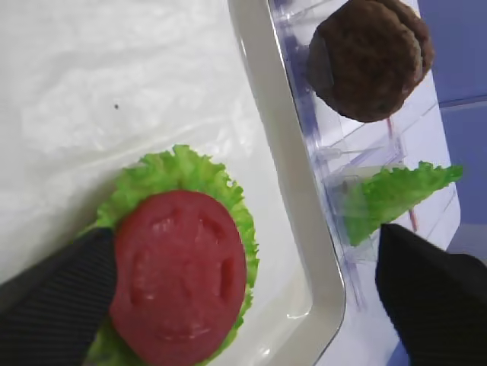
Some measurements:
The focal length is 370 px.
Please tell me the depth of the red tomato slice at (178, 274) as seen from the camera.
The red tomato slice at (178, 274) is at a depth of 17.9cm.
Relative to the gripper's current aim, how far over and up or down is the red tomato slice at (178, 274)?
The horizontal and vertical correction to target the red tomato slice at (178, 274) is 3.2cm to the left and 4.4cm down.
